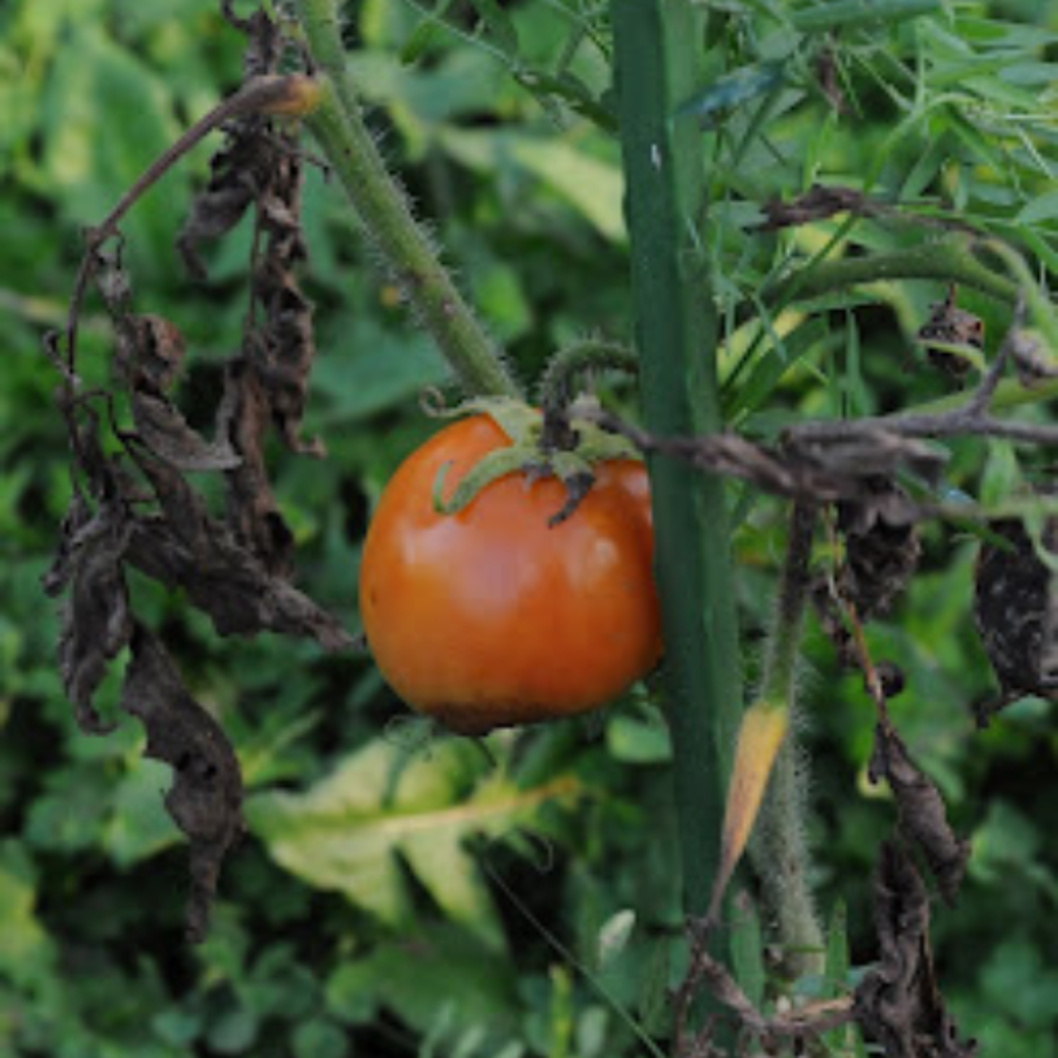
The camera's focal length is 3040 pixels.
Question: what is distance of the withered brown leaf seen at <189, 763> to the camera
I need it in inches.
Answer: 28

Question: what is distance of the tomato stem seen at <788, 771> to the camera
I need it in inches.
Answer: 26

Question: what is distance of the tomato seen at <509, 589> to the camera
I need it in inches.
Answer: 25

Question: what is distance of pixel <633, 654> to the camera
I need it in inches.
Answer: 26

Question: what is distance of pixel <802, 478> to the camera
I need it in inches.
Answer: 22

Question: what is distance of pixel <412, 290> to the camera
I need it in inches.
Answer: 26

